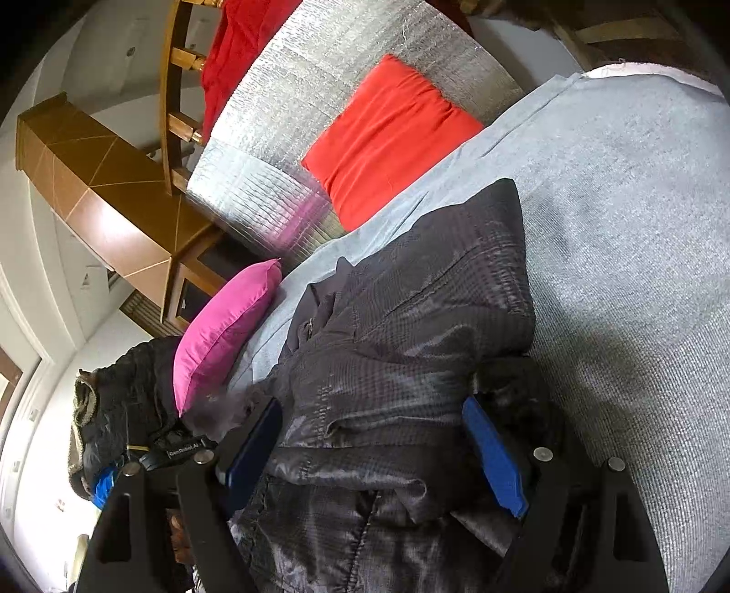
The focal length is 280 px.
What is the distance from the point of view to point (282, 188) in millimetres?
807

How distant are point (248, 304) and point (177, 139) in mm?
903

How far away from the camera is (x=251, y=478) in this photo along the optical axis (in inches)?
3.09

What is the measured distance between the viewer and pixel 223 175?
769 millimetres

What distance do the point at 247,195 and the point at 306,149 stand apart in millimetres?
271

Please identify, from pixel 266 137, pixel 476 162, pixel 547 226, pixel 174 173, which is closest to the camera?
pixel 547 226

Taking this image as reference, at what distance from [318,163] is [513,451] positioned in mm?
784

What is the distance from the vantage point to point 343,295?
0.337 meters

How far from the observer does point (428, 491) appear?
0.088 metres

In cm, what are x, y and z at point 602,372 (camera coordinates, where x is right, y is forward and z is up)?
(9.2, 8.3, -2.0)

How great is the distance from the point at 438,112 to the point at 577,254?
1.651ft

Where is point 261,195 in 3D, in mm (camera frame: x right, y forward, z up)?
(-366, 826, 423)

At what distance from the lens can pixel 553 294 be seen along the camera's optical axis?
121 mm

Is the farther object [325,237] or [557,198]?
[325,237]

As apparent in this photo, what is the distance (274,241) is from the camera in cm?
95.5

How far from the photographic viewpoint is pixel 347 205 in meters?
0.622

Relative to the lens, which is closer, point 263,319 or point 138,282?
point 263,319

